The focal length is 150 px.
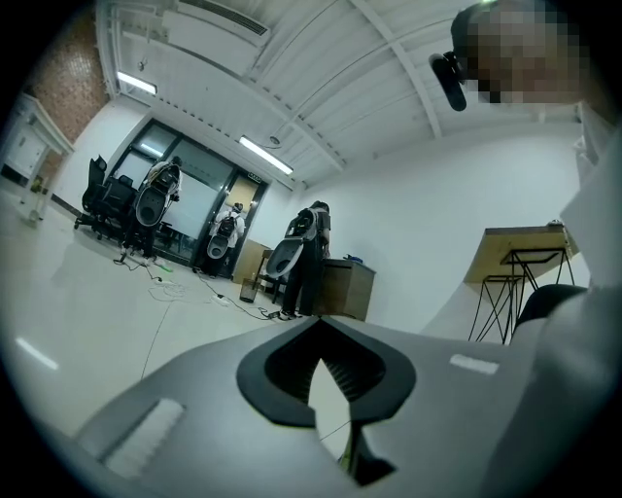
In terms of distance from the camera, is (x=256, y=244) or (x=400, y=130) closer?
(x=400, y=130)

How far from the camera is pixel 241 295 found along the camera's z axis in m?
1.649

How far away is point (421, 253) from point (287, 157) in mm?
3263

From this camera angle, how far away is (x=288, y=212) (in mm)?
3670

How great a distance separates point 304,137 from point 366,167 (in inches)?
48.69

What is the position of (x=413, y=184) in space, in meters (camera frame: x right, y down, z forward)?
(1.273, -0.801, 1.603)

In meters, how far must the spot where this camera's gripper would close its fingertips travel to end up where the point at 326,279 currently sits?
1.409

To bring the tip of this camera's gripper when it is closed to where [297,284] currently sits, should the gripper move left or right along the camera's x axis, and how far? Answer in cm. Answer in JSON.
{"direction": "left", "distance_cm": 18.1}

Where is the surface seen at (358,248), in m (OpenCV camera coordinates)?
(0.573, 0.030, 1.896)

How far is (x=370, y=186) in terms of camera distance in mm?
2137

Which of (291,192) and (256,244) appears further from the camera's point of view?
(291,192)

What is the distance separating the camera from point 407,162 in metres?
1.764

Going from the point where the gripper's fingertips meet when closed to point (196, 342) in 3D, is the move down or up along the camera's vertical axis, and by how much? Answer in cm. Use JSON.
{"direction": "down", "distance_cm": 39.7}

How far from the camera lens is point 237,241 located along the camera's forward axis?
3.149 meters

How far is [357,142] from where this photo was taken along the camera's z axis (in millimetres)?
2286

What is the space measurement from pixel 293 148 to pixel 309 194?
1.117 m

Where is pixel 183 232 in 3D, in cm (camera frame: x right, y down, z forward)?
(-275.6, -27.8, 245.6)

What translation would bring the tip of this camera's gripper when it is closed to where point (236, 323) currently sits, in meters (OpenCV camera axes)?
(-0.575, 0.507, 0.807)

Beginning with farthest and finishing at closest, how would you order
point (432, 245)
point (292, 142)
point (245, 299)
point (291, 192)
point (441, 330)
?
point (291, 192), point (292, 142), point (245, 299), point (432, 245), point (441, 330)

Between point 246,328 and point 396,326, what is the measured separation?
1320 millimetres

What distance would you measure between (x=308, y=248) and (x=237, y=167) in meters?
3.348

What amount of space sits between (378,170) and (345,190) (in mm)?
667

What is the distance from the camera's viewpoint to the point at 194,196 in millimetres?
2620

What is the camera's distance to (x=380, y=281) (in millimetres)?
1513

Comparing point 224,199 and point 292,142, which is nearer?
point 292,142

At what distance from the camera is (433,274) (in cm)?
114.2

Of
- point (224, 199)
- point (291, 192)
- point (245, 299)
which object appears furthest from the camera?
point (291, 192)
